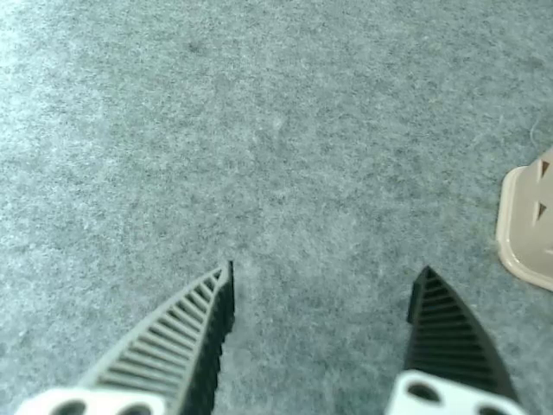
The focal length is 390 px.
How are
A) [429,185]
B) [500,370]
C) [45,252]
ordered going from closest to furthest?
[500,370]
[45,252]
[429,185]

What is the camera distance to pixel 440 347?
0.304 feet

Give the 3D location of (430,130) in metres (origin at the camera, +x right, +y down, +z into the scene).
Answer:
(0.086, -0.039, 0.210)

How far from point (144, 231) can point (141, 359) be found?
93 mm

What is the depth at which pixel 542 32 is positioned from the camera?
9.88 inches

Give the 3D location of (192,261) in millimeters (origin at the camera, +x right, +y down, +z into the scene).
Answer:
(-33, 25, 170)

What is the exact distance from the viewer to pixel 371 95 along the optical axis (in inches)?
8.47

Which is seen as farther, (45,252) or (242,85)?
(242,85)

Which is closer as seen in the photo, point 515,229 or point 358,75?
point 515,229

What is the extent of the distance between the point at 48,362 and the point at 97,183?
0.248 feet

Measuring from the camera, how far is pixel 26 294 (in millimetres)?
159

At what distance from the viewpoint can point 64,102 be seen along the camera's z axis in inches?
7.63

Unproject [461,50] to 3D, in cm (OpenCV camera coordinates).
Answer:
(11.6, -9.1, 23.7)

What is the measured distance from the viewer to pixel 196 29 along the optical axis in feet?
0.72

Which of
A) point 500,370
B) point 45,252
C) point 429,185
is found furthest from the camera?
point 429,185

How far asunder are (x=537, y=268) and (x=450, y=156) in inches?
2.58

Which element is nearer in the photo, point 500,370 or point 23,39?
point 500,370

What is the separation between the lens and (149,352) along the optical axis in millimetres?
89

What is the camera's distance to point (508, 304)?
0.577 ft

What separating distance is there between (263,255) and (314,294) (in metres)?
0.03

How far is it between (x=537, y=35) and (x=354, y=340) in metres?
0.23

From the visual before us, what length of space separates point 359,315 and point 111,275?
106 mm

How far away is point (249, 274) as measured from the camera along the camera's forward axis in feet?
0.56
